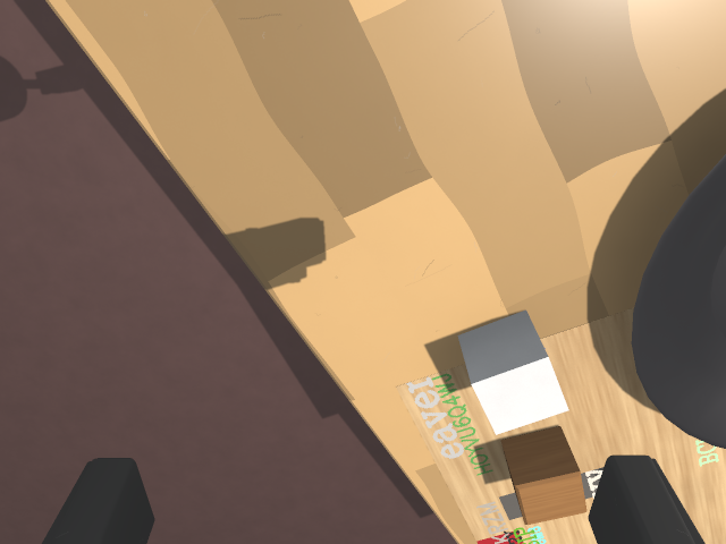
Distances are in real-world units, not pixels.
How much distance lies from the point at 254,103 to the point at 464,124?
0.278ft

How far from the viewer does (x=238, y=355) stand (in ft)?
4.901

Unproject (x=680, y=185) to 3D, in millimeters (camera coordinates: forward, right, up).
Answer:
(252, 138, 38)

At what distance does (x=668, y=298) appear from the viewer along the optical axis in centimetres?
26.4

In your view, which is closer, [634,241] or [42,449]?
[634,241]

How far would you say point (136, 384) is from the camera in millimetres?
1535

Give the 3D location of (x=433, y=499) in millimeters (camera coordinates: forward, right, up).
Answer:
(356, 44, -140)

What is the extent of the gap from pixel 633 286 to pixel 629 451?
0.388ft

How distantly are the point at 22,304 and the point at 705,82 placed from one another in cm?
151.7

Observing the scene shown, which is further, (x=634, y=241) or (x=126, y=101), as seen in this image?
(x=634, y=241)

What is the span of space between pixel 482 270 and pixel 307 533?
1.837 metres

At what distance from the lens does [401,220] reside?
257mm

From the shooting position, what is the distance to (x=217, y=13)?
0.693ft

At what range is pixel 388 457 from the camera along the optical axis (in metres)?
1.707

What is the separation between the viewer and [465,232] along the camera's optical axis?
0.857 ft

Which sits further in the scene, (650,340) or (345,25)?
(650,340)

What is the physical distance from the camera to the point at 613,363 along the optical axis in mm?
303
